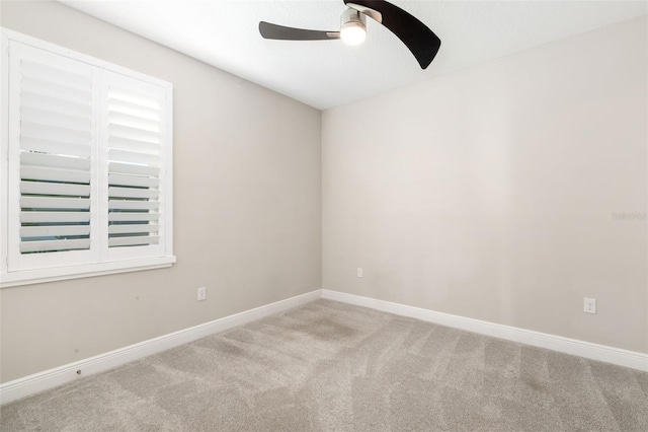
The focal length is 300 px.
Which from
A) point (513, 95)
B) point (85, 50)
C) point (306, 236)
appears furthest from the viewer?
point (306, 236)

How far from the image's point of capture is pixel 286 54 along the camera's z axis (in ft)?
8.68

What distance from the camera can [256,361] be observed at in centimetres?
233

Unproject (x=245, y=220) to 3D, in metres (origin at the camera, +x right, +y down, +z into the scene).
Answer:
(-0.83, 0.05, 3.16)

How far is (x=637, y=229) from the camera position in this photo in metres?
2.19

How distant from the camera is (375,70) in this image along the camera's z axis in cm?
294

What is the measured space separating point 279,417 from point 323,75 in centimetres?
290

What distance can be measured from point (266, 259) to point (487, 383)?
231cm

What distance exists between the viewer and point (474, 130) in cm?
289

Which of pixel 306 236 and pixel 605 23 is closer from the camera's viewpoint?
pixel 605 23

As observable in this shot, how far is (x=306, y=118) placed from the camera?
3900mm

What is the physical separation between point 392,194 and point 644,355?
7.75ft

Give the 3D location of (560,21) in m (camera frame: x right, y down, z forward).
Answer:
(1.75, -1.44, 2.22)

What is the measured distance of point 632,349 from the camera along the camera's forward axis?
2203 mm

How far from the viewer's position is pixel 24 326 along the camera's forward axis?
1.88 meters

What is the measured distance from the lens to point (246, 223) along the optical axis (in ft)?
10.4

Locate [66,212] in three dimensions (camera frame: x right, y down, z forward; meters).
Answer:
(-1.73, -0.02, 2.02)

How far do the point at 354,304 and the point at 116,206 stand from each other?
8.94 feet

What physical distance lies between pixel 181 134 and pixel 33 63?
3.20 feet

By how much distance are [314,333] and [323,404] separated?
1.08 m

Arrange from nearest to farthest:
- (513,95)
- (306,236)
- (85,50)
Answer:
(85,50) < (513,95) < (306,236)

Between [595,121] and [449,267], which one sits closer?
[595,121]

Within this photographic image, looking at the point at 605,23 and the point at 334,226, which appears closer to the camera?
the point at 605,23
